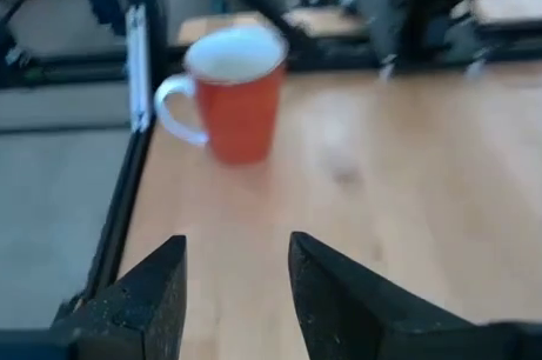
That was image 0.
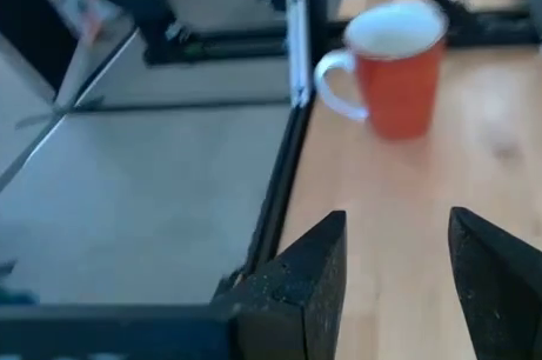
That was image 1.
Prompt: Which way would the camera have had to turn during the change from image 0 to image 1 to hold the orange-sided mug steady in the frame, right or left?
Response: right

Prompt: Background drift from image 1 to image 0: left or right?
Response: left

